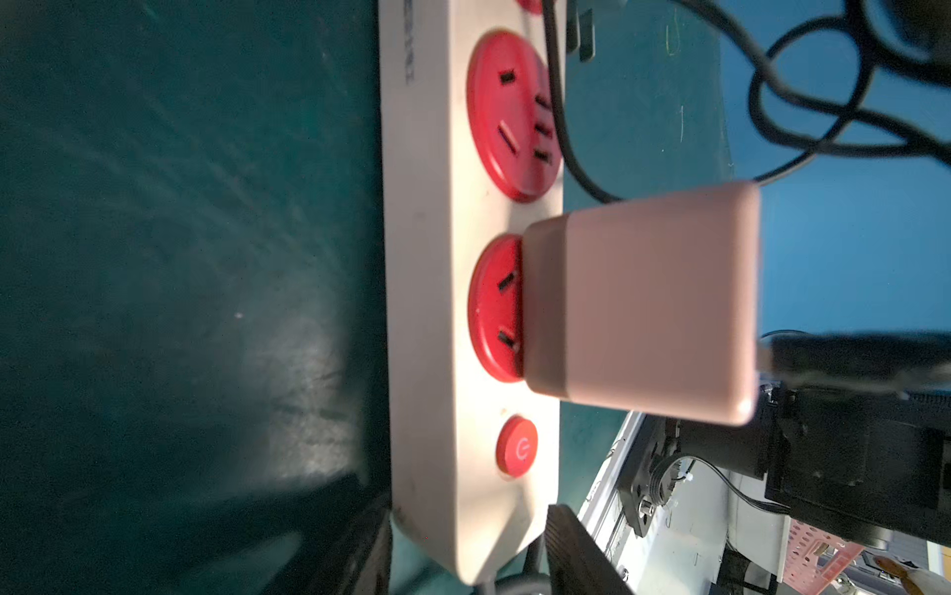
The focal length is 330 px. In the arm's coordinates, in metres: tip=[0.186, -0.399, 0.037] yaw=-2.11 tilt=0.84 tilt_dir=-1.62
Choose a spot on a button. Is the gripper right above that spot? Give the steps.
Button: pixel (517, 445)
Where the gripper would land: (470, 505)
Gap right in the image: about 0.008 m
Gap up in the image: about 0.019 m
Image right, in the arm's axes = (cos(yaw), sin(yaw)) = (cos(-2.11), sin(-2.11)) = (-0.513, -0.858)
Image up, in the arm's axes = (-sin(yaw), cos(yaw)) = (0.858, -0.513)
Move = gap right * image right + gap up * image up = 0.008 * (-0.513, -0.858) + 0.019 * (0.858, -0.513) = (0.012, -0.017) m
Goal = tip + move = (0.186, -0.399) + (0.012, -0.017) = (0.198, -0.416) m
Length of the move = sqrt(0.012^2 + (-0.017)^2) = 0.021 m
Lined up (within 0.02 m)? 0.021 >= 0.02, so no
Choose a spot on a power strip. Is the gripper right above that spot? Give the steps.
Power strip: pixel (427, 309)
Where the gripper would land: (470, 505)
Gap right in the image: about -0.012 m
Gap up in the image: about 0.053 m
Image right, in the arm's axes = (cos(yaw), sin(yaw)) = (cos(-2.11), sin(-2.11)) = (-0.513, -0.858)
Image up, in the arm's axes = (-sin(yaw), cos(yaw)) = (0.858, -0.513)
Move = gap right * image right + gap up * image up = -0.012 * (-0.513, -0.858) + 0.053 * (0.858, -0.513) = (0.052, -0.017) m
Goal = tip + move = (0.186, -0.399) + (0.052, -0.017) = (0.238, -0.416) m
Length of the move = sqrt(0.052^2 + (-0.017)^2) = 0.055 m
Lined up (within 0.02 m)? 0.055 >= 0.02, so no
